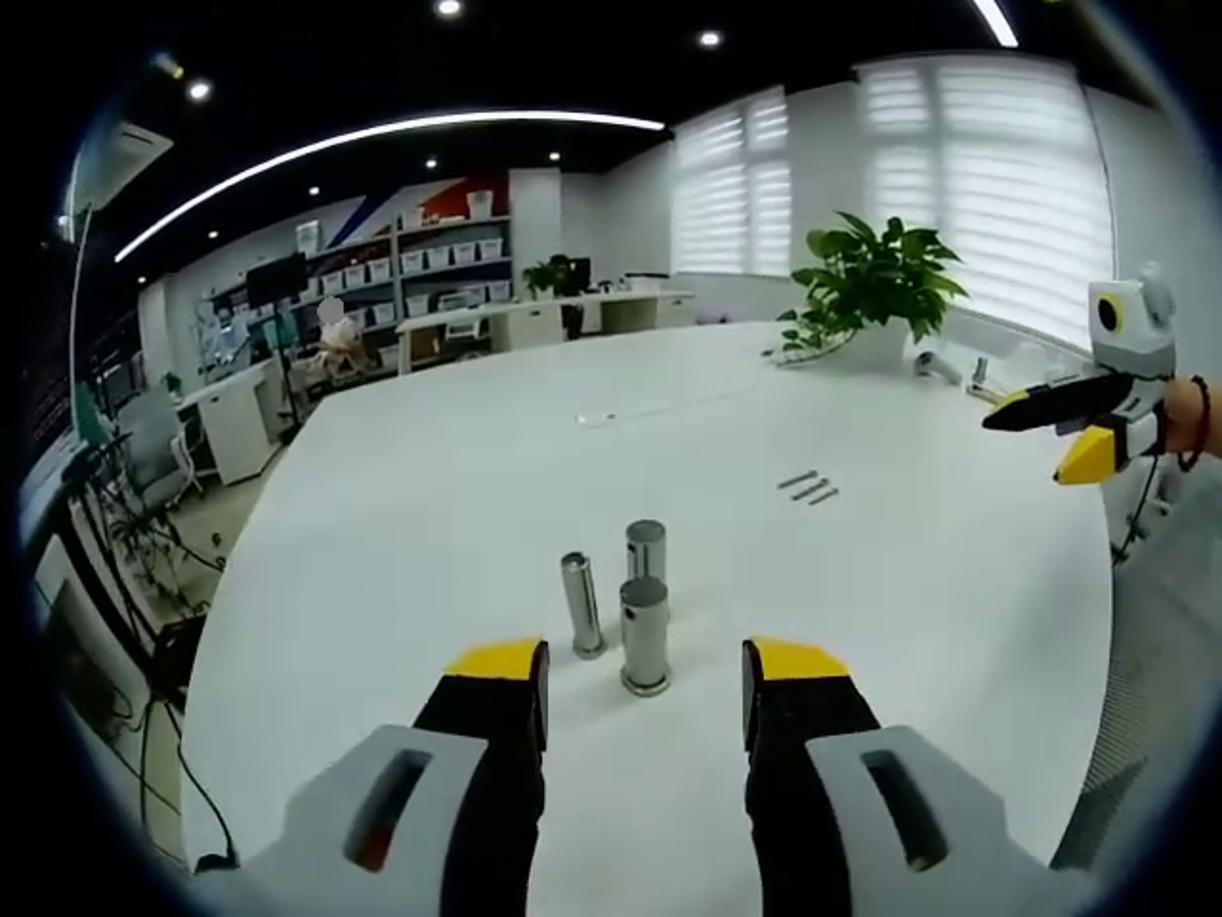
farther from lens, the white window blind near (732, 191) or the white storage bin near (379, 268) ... white storage bin
